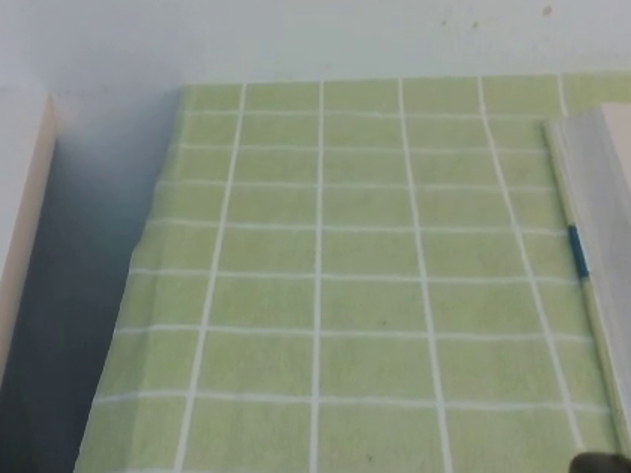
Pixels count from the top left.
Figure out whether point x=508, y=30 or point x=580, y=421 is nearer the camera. point x=580, y=421
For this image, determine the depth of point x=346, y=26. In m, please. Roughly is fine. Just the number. 0.58
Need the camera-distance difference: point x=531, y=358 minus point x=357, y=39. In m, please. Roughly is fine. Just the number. -0.21
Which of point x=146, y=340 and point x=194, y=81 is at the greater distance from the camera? point x=194, y=81
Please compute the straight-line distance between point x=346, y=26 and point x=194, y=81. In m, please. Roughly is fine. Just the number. 0.10
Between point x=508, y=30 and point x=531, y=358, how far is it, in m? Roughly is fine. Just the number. 0.28
